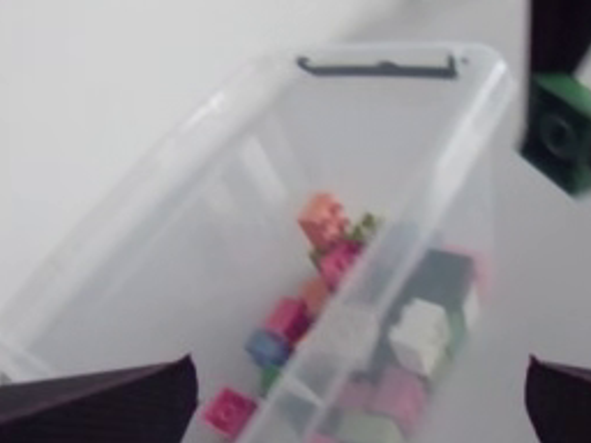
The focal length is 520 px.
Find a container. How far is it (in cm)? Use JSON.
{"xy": [352, 123], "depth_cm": 36.1}
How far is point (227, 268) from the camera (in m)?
0.352
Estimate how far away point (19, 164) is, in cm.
45.3
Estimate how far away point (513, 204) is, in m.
0.431
